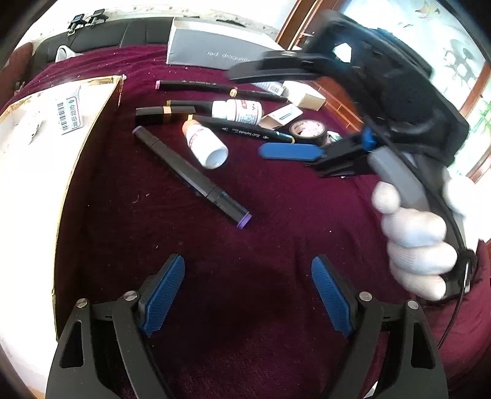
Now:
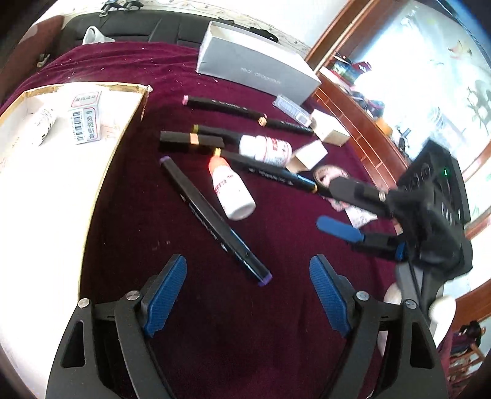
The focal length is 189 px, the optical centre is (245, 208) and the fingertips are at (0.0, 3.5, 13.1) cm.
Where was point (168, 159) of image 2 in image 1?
[141, 128]
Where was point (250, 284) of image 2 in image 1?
[231, 231]
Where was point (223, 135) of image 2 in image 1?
[195, 105]
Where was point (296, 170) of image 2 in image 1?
[271, 127]
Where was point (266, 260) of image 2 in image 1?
[246, 204]
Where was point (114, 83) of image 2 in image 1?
[91, 79]
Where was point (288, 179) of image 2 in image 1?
[263, 133]
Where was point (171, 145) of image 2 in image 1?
[146, 120]
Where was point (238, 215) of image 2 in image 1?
[212, 162]
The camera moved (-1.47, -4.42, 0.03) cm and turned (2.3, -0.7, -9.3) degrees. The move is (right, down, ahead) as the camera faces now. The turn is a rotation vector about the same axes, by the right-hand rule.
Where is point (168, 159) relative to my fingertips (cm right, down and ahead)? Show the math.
In image 1: (141, 128)
Lens distortion: too large to triangulate
Estimated depth ≈ 16.6 cm
Right of the camera ≈ -7.4 cm
Down from the camera ≈ -4.7 cm
From the fingertips = (right, down, depth) − fingertips = (-7.4, -4.7, 16.6) − (0.0, 3.5, 13.1) = (-7.4, -8.2, 3.5) cm
Between the fingers? no
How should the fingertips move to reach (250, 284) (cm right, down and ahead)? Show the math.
In image 1: (231, 231)
Lens distortion: too large to triangulate
Estimated depth ≈ 15.3 cm
Right of the camera ≈ 0.4 cm
Down from the camera ≈ 6.5 cm
From the fingertips = (right, down, depth) − fingertips = (0.4, 6.5, 15.3) − (0.0, 3.5, 13.1) = (0.4, 3.0, 2.2) cm
Between the fingers? no
